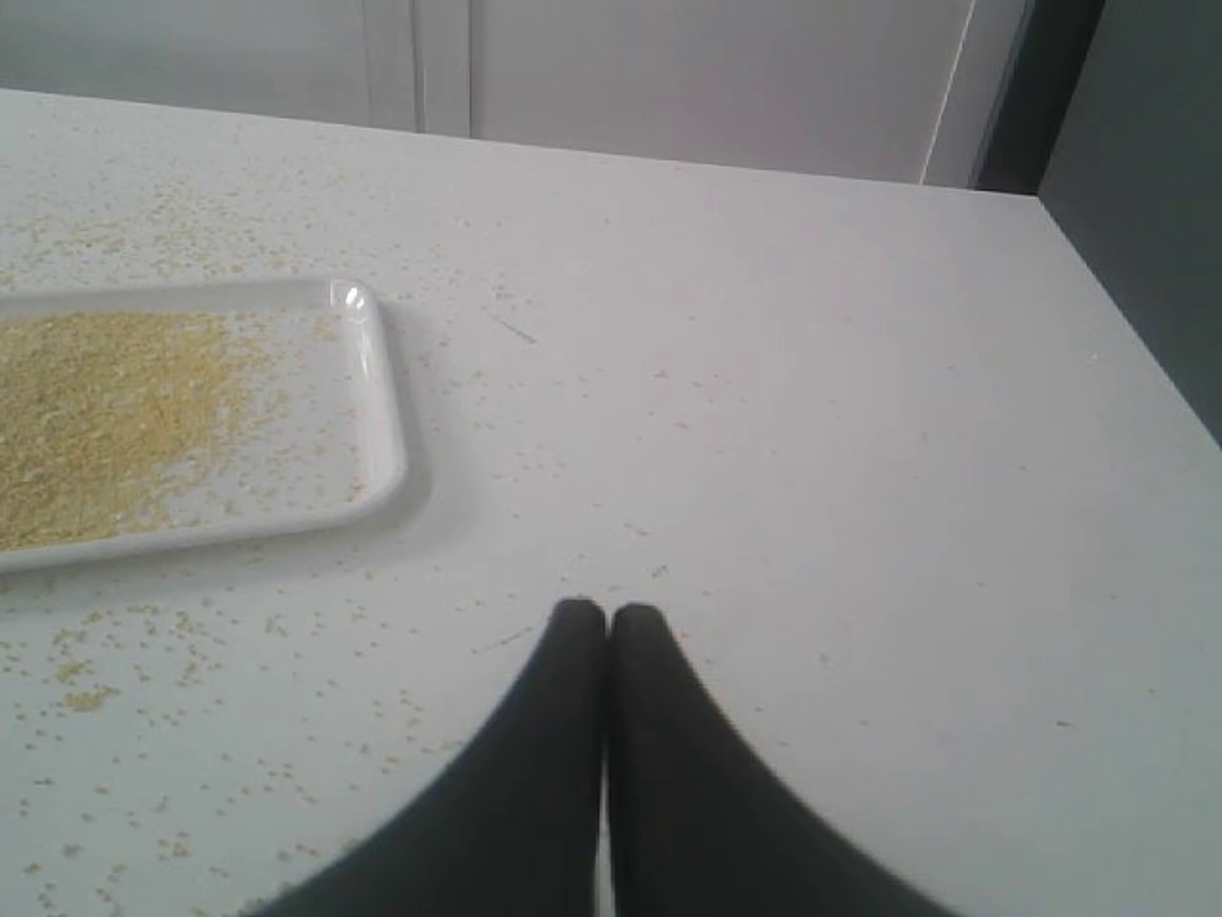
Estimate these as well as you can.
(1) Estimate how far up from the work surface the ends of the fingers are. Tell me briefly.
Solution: I'd estimate 0.162 m.
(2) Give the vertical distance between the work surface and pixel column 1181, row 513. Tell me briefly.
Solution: Its height is 0.000 m.
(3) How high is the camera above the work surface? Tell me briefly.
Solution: The camera is at 0.259 m.
